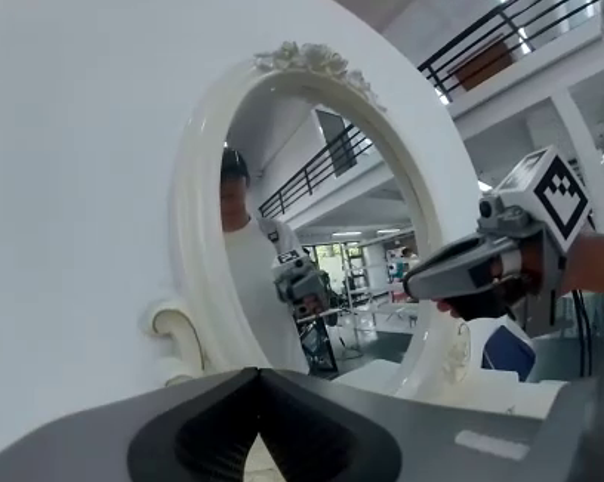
| 3D dist the surface at (416, 133) to the surface at (224, 351) | 68.5cm |
| the surface at (224, 351) depth value | 18.6cm |
| depth of the surface at (182, 370) | 16.3cm |
| lens-to-surface at (326, 95) distance | 41.9cm |
| the surface at (262, 61) depth (from camera) | 30.5cm |
| nearer item, the surface at (427, 336) vs the surface at (416, 163) | The surface at (427, 336) |
| the surface at (416, 133) depth from viewpoint | 58.2cm |
| the surface at (182, 370) distance from the surface at (262, 61) | 43.2cm |
